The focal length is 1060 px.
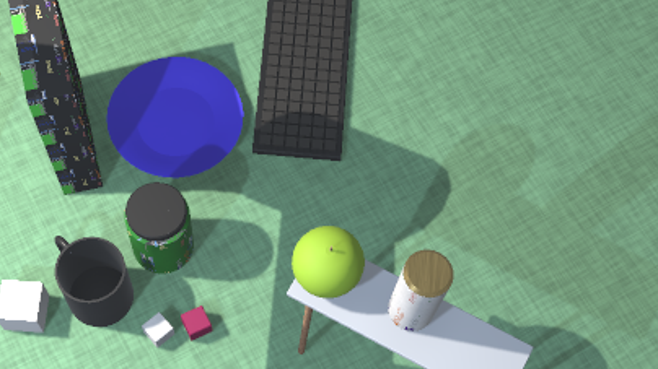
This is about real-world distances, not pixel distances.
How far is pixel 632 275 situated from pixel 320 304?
53.1 centimetres

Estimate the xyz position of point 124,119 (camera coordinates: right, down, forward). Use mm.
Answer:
(-299, -95, 1554)

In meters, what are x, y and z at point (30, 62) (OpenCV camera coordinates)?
(-0.360, -0.147, 1.279)

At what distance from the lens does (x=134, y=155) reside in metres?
1.53

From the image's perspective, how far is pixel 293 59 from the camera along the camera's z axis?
1.61 metres

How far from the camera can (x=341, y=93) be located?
159.5 centimetres

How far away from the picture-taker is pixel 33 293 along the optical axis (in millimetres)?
1393

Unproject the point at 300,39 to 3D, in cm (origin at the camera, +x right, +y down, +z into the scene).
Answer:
(-4.4, -21.8, 162.4)

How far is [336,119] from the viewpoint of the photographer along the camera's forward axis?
1.57 meters

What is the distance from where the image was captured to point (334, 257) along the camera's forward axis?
1173mm

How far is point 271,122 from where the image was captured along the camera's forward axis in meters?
1.57

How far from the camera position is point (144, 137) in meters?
1.55

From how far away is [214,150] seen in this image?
1.54m
